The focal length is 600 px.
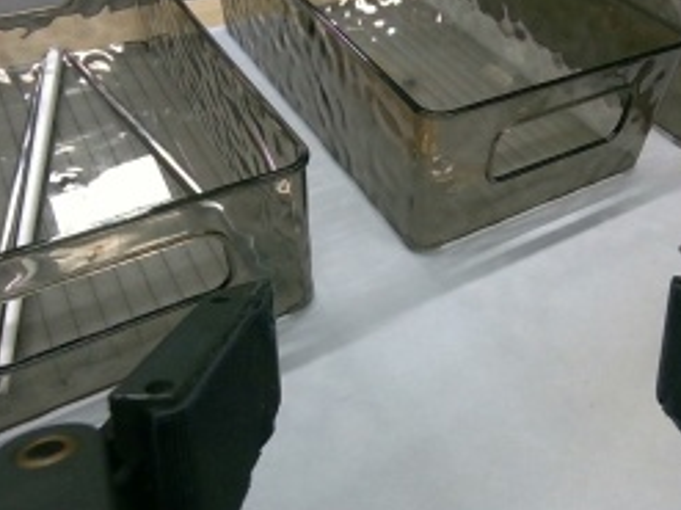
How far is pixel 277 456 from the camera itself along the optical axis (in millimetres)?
215

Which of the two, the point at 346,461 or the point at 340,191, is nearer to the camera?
the point at 346,461

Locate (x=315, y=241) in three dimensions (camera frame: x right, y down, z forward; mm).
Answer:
(-11, -6, 289)

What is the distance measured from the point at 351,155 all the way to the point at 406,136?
6.5cm

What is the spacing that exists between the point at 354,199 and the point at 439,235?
0.179 feet

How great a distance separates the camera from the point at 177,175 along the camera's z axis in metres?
0.318

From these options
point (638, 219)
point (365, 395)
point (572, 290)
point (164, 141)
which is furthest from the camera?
point (164, 141)

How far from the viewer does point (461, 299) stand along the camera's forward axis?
261mm

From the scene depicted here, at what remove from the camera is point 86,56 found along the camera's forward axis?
40.4 centimetres

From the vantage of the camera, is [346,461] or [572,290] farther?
[572,290]

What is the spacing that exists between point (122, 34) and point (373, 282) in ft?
0.844

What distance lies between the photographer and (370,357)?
242 mm

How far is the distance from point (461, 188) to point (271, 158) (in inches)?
3.21

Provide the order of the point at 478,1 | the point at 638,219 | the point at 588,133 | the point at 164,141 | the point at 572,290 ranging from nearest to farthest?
the point at 572,290 < the point at 638,219 < the point at 588,133 < the point at 164,141 < the point at 478,1

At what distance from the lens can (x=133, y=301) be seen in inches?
10.36

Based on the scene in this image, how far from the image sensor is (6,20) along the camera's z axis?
15.12 inches

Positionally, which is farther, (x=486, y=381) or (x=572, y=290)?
(x=572, y=290)

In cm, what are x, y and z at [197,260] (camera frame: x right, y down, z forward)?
(-6.3, 0.3, 27.8)

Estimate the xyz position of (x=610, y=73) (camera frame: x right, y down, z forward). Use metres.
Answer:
(0.119, -0.080, 0.251)

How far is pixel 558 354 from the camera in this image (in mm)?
238

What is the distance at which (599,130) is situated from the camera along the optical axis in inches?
12.12

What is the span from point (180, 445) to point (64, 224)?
0.257 m

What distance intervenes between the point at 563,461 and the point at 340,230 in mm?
148
